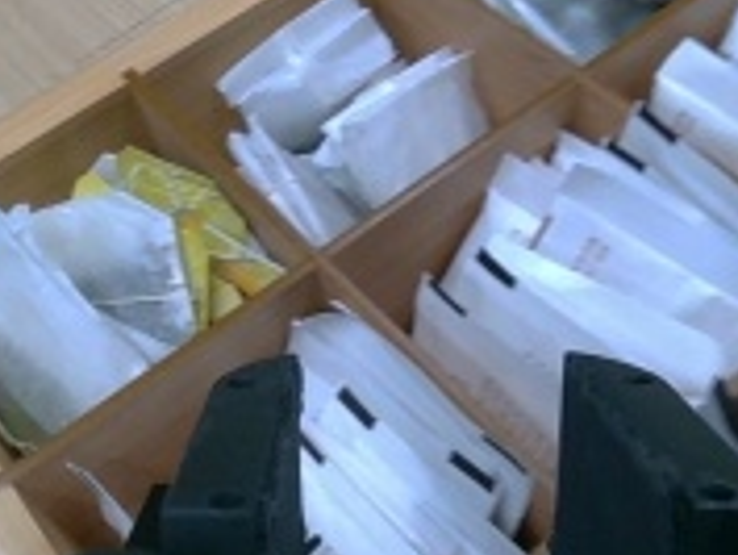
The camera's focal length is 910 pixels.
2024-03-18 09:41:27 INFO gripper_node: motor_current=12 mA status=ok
Q: What's the camera's distance to the point at pixel (173, 210)? Give it in millimeters.
A: 192 millimeters
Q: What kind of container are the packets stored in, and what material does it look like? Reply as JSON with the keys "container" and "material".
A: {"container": "box or tray divided into compartments", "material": "wood"}
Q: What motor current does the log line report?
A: The log line reports a motor current of 12 mA.
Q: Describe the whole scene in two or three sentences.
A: A wooden box split into compartments holds many thin, mostly white packets that look like tea bags or sachets, with some yellow wrapping in a compartment on the left. Two dark gripper fingers reach into view from the bottom of the picture.
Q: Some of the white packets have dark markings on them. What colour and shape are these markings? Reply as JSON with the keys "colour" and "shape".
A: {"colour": "black", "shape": "rectangle"}
